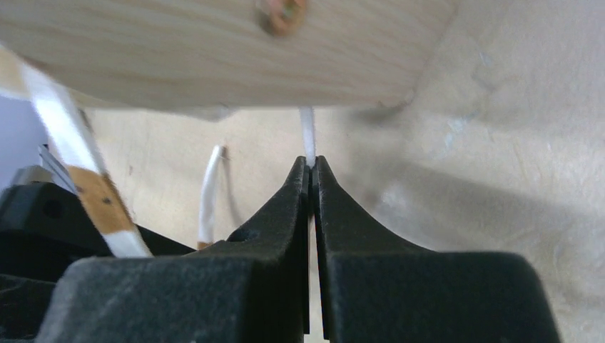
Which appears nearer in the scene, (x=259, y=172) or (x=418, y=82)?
(x=418, y=82)

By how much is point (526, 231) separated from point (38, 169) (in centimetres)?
21.5

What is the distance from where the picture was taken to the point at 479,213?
0.14 m

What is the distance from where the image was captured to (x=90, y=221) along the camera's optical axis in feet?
0.43

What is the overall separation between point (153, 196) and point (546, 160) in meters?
0.34

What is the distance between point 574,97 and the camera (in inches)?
4.47

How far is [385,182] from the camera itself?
16.6cm

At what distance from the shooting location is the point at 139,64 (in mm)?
65

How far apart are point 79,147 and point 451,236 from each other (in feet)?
0.51

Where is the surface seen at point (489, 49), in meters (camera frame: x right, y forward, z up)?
(0.075, 0.127, 0.052)

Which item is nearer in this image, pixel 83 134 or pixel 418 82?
pixel 83 134

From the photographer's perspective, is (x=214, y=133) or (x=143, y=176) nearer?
(x=214, y=133)

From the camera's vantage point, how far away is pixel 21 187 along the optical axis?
12.1 cm

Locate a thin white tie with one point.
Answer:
(307, 132)

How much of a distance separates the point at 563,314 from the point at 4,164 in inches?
31.65

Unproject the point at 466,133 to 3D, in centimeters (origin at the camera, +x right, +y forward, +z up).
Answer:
(7.1, 13.8, 1.9)

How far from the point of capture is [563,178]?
11.9 centimetres

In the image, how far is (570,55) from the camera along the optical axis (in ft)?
0.37
